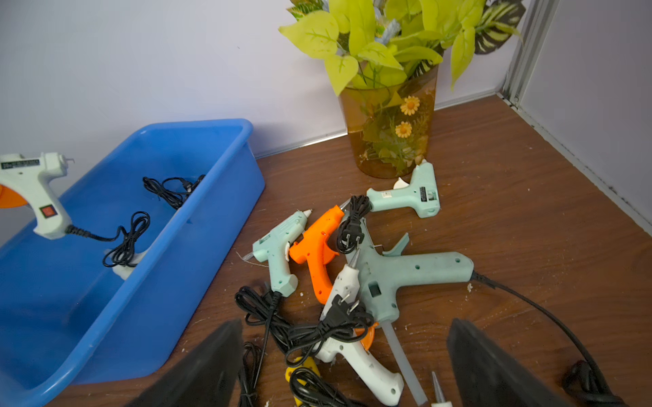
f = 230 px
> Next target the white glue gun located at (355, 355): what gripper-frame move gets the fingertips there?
1.4 cm to the right, 15.9 cm down, 9.2 cm forward
